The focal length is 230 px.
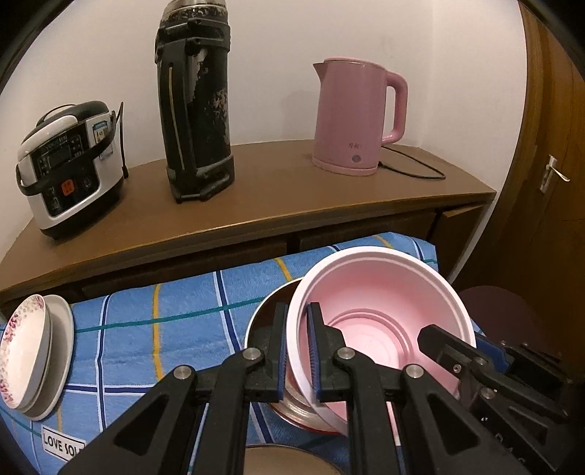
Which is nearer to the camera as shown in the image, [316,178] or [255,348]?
[255,348]

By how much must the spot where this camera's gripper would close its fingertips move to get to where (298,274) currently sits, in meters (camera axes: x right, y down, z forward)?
(0.005, -0.007, 0.136)

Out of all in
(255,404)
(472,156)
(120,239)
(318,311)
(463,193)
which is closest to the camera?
(318,311)

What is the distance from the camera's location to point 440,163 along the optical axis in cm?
61.3

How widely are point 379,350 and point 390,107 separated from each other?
812 mm

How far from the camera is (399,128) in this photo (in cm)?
39.1

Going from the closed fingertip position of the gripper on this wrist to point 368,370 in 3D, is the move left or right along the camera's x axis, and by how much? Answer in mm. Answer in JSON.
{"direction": "right", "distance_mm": 25}

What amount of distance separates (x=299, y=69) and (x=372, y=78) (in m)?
0.290

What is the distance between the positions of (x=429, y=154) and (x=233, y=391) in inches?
36.98

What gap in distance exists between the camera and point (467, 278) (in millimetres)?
686

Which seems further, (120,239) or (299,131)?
(299,131)

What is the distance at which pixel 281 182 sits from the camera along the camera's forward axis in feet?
1.187

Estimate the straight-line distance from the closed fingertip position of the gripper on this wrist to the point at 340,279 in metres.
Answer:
0.035

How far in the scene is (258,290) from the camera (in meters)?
0.245

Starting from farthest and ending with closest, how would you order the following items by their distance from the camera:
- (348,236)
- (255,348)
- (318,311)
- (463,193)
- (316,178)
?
(463,193), (316,178), (348,236), (318,311), (255,348)

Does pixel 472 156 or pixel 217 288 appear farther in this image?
pixel 472 156

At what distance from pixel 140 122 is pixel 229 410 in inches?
25.50

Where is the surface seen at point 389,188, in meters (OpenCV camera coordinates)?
(0.173, -0.116, 0.375)

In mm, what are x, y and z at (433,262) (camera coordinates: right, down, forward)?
(235, 19, 329)

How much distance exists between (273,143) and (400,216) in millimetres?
393

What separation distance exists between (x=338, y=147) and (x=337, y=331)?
1.227ft

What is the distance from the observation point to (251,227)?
10.78 inches

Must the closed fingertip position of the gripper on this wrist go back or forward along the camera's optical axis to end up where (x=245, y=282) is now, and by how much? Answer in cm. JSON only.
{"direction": "forward", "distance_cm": 12.2}

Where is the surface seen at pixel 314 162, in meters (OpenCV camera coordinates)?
(0.040, -0.185, 0.439)

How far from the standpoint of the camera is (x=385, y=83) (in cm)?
31.6

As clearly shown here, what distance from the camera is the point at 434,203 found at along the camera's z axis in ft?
1.264

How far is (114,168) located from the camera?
273 mm
